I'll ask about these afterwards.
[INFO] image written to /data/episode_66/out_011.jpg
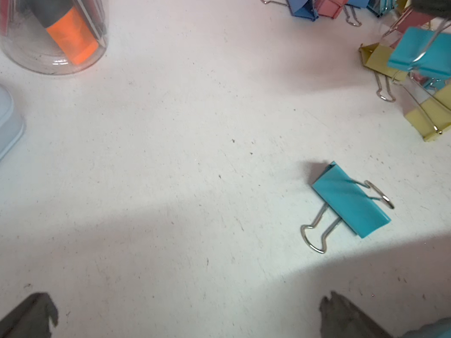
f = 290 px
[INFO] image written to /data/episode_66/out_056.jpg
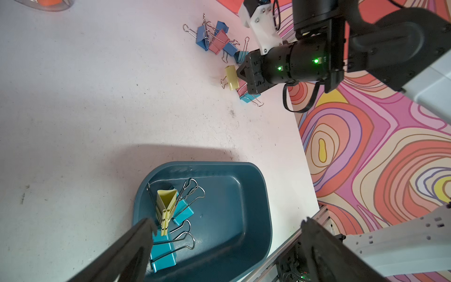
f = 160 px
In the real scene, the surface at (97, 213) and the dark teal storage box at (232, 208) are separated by 22.8 cm, point to point.
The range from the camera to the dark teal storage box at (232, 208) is 33.6 cm.
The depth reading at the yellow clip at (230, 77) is 37.9 cm.
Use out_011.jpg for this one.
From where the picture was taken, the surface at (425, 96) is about 36.7 cm away.
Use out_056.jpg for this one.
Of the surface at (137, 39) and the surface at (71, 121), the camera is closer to the surface at (71, 121).
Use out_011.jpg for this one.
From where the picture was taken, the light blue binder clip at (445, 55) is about 20.5 cm away.
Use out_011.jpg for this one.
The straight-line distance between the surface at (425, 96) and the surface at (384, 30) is 10.6 cm.
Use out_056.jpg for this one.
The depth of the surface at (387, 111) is 51.9 cm.
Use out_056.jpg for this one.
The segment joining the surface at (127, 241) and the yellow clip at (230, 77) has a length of 35.9 cm.
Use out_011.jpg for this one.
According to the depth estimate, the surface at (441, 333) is 14.9 cm from the camera.
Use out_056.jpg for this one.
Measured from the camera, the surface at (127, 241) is 7.5 cm away.
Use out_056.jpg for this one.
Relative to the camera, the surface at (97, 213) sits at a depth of 19.9 cm.
